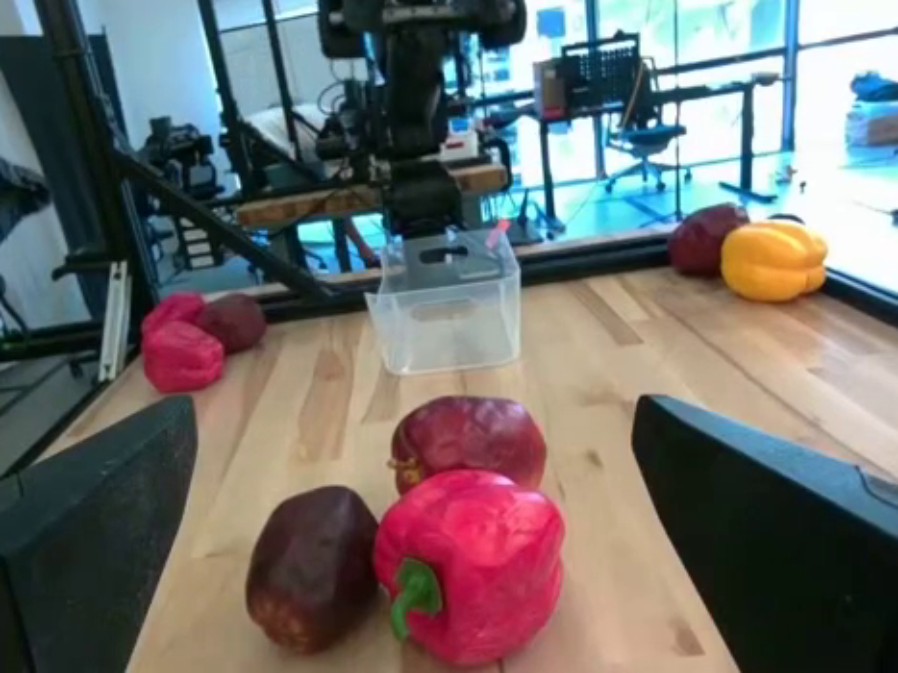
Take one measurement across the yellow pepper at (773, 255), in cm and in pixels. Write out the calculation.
Actual span ≈ 7.4 cm
Edge pixels: (773, 222), (773, 300)
Span in pixels = 300 - 222 = 78 px
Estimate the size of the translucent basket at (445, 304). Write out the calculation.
Actual span ≈ 12.5 cm
Edge pixels: (369, 311), (518, 294)
Span in pixels = √((518 - 369)² + (311 - 294)²) = 150 px
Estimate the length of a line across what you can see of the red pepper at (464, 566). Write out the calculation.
Actual span ≈ 8.0 cm
Edge pixels: (373, 561), (559, 573)
Span in pixels = √((559 - 373)² + (573 - 561)²) = 186 px
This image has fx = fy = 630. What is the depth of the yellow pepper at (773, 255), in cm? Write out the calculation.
Distance = focal length × actual span / span in pixels = 630 × 7.4 / 78 = 59.8 cm
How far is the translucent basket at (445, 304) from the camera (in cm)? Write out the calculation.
Distance = focal length × actual span / span in pixels = 630 × 12.5 / 150 = 52.5 cm
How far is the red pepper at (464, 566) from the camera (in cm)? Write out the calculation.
Distance = focal length × actual span / span in pixels = 630 × 8.0 / 186 = 27.1 cm
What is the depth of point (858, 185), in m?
3.577
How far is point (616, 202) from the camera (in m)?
3.773
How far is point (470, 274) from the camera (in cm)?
59.2
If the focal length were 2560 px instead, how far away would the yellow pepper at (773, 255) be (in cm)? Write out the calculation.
Distance = focal length × actual span / span in pixels = 2560 × 7.4 / 78 = 242.9 cm
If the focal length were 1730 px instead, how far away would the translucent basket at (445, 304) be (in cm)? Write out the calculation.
Distance = focal length × actual span / span in pixels = 1730 × 12.5 / 150 = 144.2 cm
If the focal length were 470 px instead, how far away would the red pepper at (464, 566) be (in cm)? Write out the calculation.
Distance = focal length × actual span / span in pixels = 470 × 8.0 / 186 = 20.2 cm
